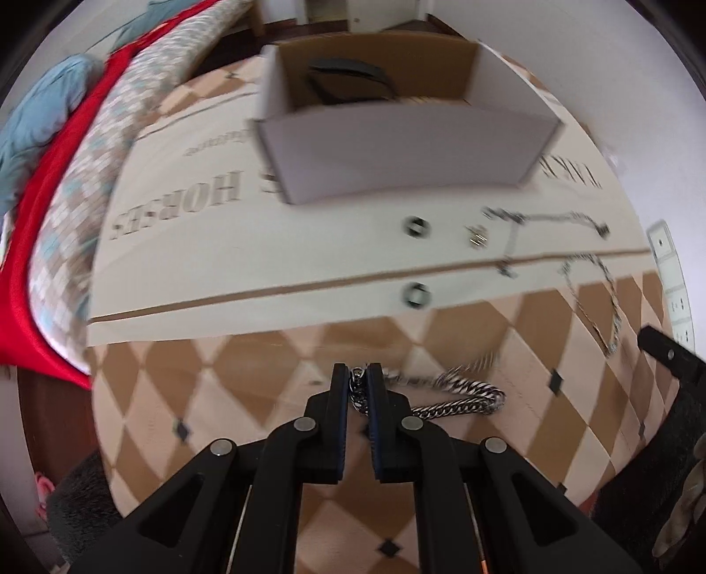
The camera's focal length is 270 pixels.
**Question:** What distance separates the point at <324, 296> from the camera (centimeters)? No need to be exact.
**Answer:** 15 centimeters.

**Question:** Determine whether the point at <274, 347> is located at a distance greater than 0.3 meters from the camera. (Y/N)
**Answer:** N.

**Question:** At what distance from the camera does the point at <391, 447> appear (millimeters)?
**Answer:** 71 millimeters.

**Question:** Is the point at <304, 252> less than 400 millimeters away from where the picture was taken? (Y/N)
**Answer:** Y.

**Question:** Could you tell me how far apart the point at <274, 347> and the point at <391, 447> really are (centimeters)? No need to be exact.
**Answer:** 9 centimeters.

